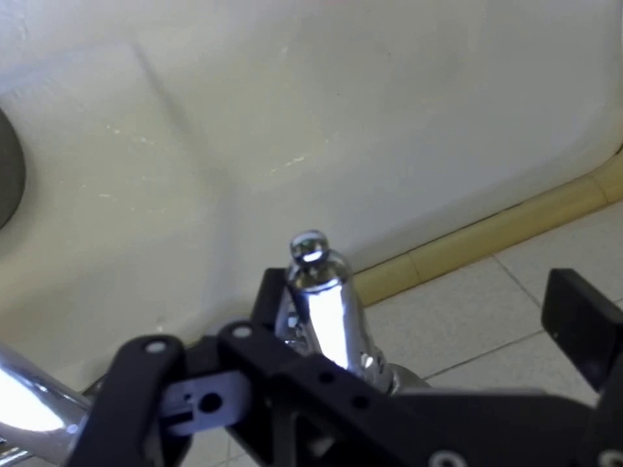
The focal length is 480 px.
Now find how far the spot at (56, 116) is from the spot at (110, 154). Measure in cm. 5.6
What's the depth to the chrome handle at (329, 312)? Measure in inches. 5.9
